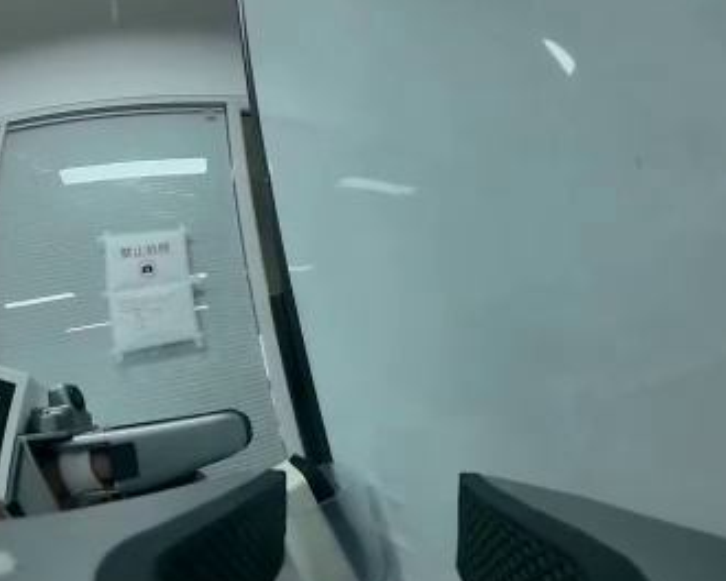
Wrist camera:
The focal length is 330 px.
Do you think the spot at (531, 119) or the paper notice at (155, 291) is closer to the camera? I'd say the spot at (531, 119).
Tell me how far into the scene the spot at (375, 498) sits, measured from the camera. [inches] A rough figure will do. About 9 in from the camera.
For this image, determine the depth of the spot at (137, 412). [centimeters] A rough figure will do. It's 101 cm away.
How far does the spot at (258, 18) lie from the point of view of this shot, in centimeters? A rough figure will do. About 33 cm from the camera.
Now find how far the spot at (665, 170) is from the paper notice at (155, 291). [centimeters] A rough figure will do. Best guess: 138 cm.
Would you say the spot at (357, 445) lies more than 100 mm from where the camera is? yes
